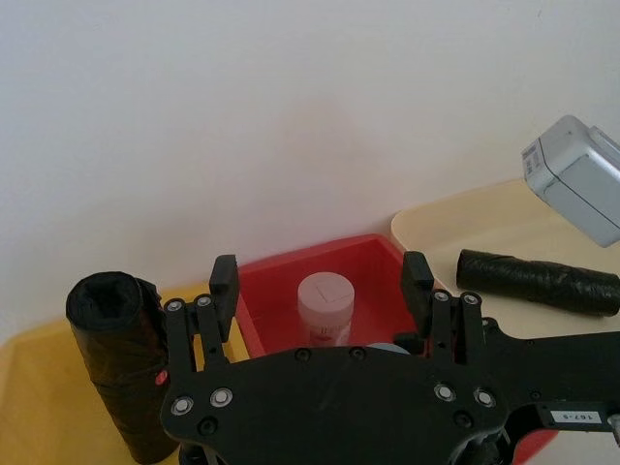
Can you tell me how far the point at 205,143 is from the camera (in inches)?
11.97

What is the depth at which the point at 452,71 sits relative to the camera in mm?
372

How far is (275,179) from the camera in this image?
35.2 centimetres

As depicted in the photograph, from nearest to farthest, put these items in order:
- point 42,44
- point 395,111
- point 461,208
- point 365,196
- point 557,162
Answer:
1. point 557,162
2. point 42,44
3. point 395,111
4. point 365,196
5. point 461,208

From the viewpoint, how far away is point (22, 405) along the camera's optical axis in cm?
28.8

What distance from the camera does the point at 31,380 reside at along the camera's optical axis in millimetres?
304

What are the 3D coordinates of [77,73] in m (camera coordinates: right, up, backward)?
(-0.148, 0.102, -0.240)

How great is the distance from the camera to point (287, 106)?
0.319 metres

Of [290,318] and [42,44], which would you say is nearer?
[42,44]

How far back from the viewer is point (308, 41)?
299mm

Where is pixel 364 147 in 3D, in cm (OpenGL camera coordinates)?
(5.5, 8.6, -37.9)

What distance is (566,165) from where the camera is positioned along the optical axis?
131 mm

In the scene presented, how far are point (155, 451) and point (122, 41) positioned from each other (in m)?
0.291

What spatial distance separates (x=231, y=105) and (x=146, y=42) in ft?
0.234

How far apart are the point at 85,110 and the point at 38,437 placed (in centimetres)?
25.2

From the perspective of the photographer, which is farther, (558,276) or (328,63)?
(558,276)

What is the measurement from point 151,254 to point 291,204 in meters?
0.135

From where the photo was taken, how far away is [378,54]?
13.02 inches

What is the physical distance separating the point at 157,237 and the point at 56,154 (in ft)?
0.317

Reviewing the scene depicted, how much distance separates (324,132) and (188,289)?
19.2 centimetres

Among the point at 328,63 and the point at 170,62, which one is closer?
the point at 170,62

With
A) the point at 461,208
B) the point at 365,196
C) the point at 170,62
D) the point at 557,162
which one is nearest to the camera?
the point at 557,162

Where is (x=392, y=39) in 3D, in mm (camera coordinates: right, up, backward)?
(72, 169, -328)
